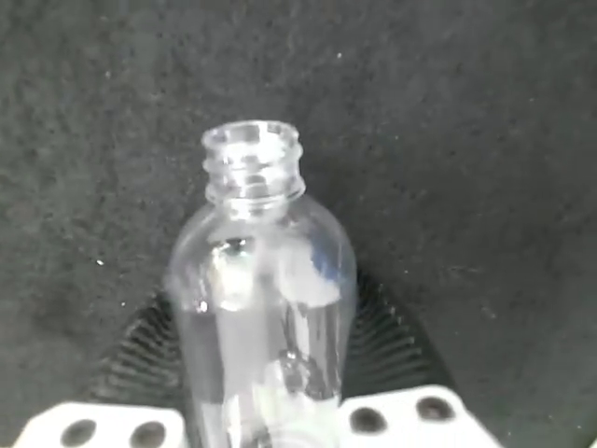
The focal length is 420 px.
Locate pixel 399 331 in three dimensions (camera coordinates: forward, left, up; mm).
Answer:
(96, -24, -25)

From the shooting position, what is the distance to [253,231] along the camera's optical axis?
0.10 metres

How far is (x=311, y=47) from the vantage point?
0.10 m

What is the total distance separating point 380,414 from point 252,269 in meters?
0.04

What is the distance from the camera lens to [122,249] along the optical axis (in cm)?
12.0

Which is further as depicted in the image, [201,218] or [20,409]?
[20,409]

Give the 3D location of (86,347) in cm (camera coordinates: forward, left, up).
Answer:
(13.3, 6.5, -4.0)

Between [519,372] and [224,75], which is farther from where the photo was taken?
[519,372]

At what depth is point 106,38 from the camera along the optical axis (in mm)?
97

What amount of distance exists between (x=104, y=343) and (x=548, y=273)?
13.5cm

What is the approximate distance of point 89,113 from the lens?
0.10 meters

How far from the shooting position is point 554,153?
109mm

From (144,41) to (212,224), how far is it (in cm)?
4.5

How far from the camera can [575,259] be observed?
0.12 metres

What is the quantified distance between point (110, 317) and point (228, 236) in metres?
0.06

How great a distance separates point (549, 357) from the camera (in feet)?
0.44

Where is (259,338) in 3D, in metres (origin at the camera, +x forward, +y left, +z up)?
(0.099, 0.008, -0.028)

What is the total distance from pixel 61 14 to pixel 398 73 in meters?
0.08

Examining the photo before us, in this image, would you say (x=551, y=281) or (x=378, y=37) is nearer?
(x=378, y=37)

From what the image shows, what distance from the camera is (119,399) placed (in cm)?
8.3

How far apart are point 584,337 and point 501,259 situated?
0.136ft
